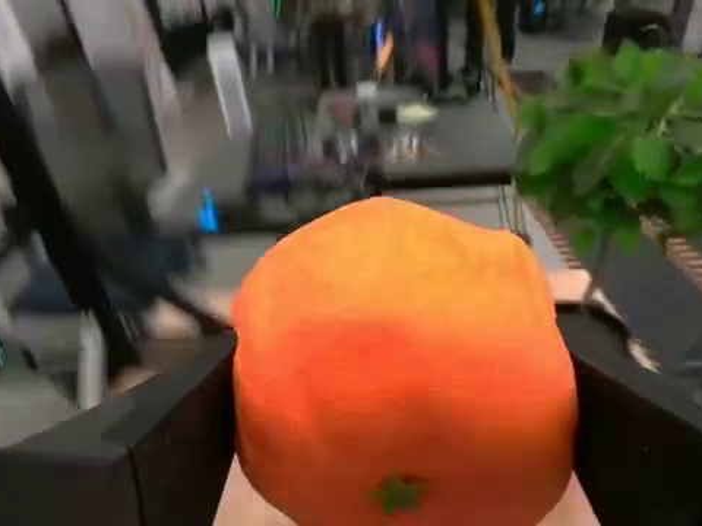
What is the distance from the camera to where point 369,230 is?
0.306 feet

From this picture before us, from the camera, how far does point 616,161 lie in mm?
357

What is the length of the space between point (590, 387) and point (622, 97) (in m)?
0.354

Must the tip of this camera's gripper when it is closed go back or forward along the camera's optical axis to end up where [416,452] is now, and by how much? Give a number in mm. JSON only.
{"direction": "back", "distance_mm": 30}

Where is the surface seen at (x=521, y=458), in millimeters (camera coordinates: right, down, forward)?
(29, 33, 80)

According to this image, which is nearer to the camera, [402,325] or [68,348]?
[402,325]

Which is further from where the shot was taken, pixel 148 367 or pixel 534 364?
pixel 148 367

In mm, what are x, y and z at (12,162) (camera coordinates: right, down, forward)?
(-378, -112, 528)

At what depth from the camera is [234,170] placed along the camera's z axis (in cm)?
115.2

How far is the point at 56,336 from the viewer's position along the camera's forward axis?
78.5cm

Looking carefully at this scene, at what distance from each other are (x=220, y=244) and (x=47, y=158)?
486mm

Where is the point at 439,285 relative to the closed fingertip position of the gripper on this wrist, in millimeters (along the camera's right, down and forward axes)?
(4, -15, -25)

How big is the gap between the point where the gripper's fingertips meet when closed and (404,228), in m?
0.031

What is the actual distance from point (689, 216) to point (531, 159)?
132 millimetres

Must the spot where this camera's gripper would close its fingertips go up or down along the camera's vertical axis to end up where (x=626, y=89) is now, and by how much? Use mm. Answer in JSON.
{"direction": "up", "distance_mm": 153}

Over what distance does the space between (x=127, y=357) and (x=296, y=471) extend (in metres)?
0.723

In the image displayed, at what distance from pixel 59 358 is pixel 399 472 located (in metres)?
0.830

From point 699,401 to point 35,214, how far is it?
2.165 feet

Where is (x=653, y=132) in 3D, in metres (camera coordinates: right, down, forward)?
(0.222, -0.096, 0.343)

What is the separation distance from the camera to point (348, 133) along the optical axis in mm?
1087

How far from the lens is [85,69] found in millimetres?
1487

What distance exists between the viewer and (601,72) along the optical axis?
0.385m

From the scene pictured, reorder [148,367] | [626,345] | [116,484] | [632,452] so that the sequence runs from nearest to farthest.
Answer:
[116,484] → [632,452] → [626,345] → [148,367]

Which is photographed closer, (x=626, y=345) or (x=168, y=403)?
(x=168, y=403)

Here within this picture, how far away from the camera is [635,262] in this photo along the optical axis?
7.325 ft

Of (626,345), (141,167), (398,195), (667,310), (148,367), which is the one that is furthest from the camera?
(667,310)

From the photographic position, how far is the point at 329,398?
0.258 ft
